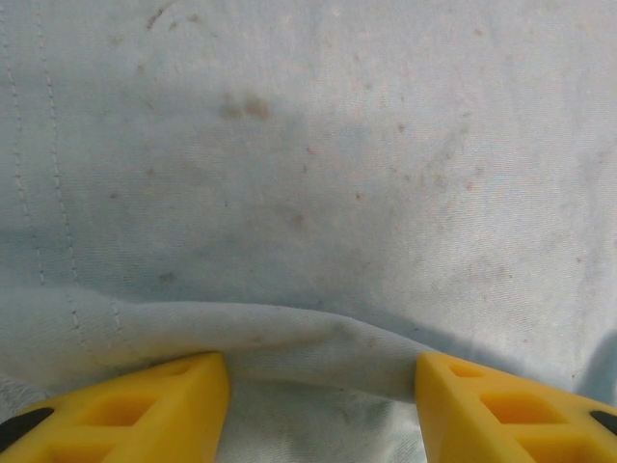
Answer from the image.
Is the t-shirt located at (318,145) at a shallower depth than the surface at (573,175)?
yes
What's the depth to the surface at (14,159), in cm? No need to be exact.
8 centimeters
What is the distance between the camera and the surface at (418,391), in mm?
91 millimeters
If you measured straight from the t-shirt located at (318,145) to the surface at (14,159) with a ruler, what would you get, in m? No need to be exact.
0.07 meters
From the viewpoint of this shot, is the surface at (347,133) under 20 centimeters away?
yes
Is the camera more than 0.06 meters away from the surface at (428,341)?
yes
